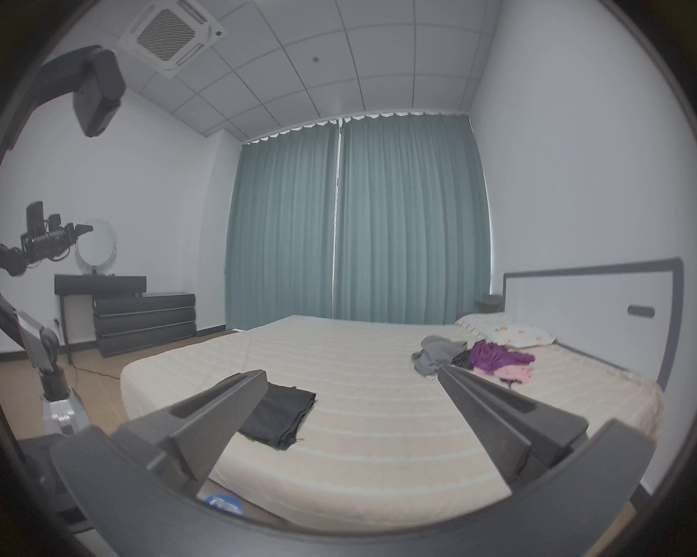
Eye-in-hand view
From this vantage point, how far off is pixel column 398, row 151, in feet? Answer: 6.0ft
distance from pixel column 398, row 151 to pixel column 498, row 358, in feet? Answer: 7.1ft
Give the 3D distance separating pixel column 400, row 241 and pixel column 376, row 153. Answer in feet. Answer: 3.6ft
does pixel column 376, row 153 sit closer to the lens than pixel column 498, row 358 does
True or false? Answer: false
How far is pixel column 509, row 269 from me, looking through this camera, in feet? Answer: 4.3ft
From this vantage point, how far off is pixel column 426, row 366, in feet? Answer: 2.1ft
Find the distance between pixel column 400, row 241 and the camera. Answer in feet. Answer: 6.1ft
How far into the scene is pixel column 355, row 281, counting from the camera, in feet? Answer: 6.4ft
